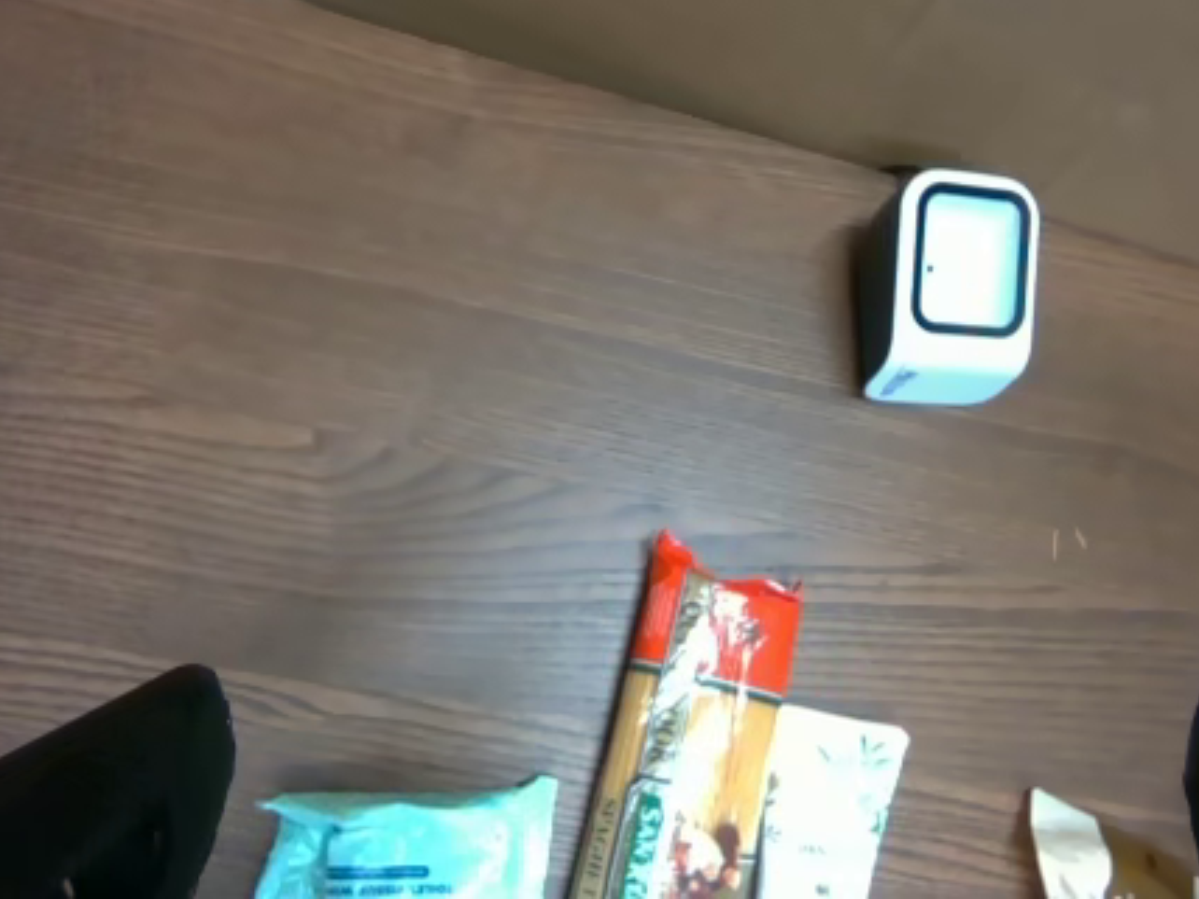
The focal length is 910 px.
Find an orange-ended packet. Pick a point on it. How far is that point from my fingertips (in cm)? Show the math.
Where the fingertips would meet: at (687, 720), depth ≈ 9.5 cm
Orange-ended packet: at (670, 841), depth ≈ 43.0 cm
Ahead = object depth - fingertip depth = 43.0 - 9.5 = 33.5 cm
Right of the fingertips ≈ -1.1 cm
Down from the fingertips ≈ 17.7 cm
Straight-line distance = sqrt(ahead^2 + right^2 + down^2) = sqrt(33.5^2 + (-1.1)^2 + 17.7^2) = 37.9 cm
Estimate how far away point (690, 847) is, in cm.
43.2
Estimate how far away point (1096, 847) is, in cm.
51.9
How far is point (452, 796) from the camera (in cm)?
43.7
